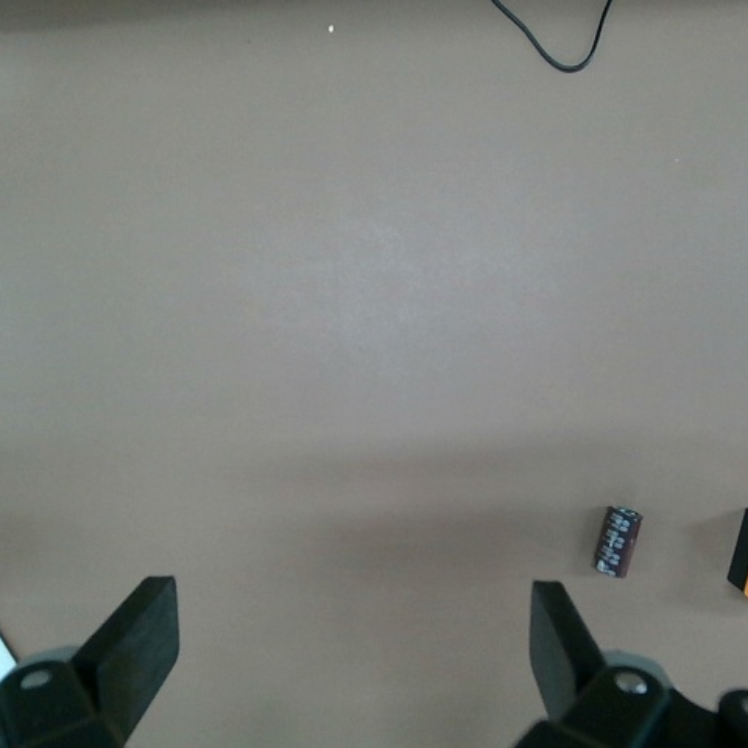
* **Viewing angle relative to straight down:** 5 deg
